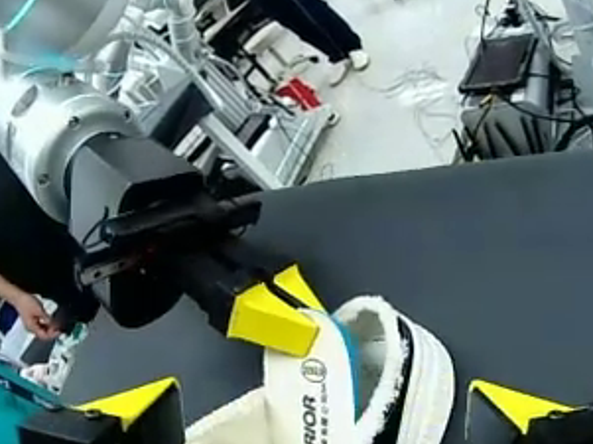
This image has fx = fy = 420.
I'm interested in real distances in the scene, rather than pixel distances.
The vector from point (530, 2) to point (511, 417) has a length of 1253 mm.
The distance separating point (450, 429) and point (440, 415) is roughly 15 mm.
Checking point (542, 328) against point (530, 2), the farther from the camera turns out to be point (530, 2).
